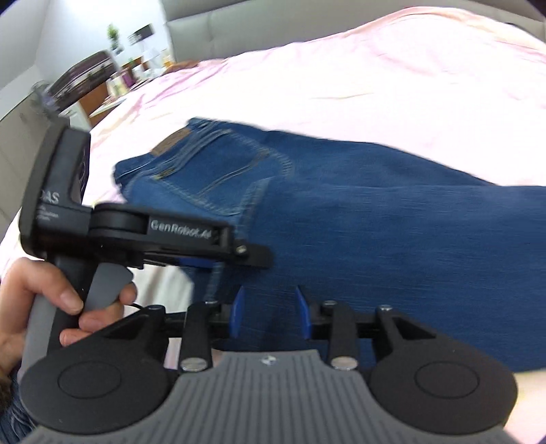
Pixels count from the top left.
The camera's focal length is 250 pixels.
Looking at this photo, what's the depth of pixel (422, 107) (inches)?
12.6

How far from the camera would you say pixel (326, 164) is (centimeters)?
28.1

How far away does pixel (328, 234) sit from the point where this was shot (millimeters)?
198

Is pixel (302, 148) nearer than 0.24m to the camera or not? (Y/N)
N.

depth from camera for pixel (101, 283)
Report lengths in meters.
0.137

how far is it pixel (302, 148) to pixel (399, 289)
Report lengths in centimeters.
21.2

